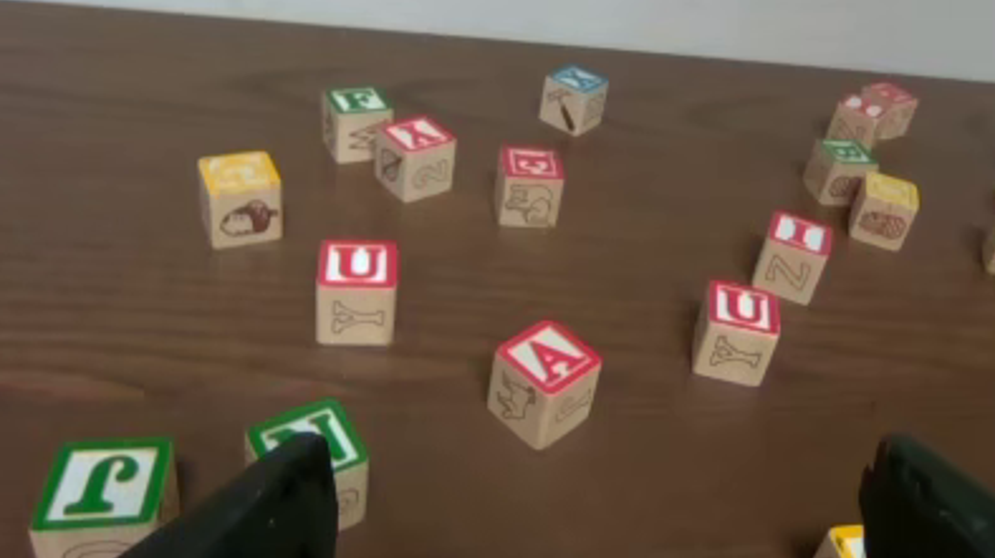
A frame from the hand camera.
the red-faced cube at x=736, y=332 aperture needed (centimeters) = 3
distance from the green-lettered cube at x=109, y=503 to the red-faced cube at x=736, y=332 (centimeters) = 23
